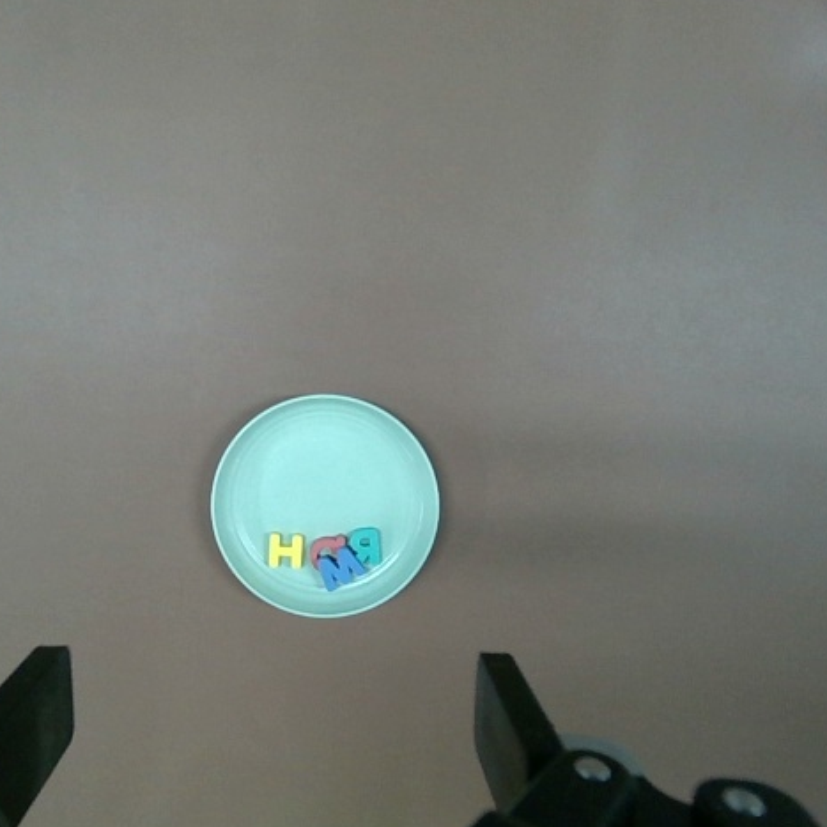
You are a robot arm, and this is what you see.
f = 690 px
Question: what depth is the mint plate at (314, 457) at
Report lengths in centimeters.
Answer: I'd say 61.7 centimeters.

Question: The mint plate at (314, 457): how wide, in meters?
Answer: I'd put it at 0.201 meters.

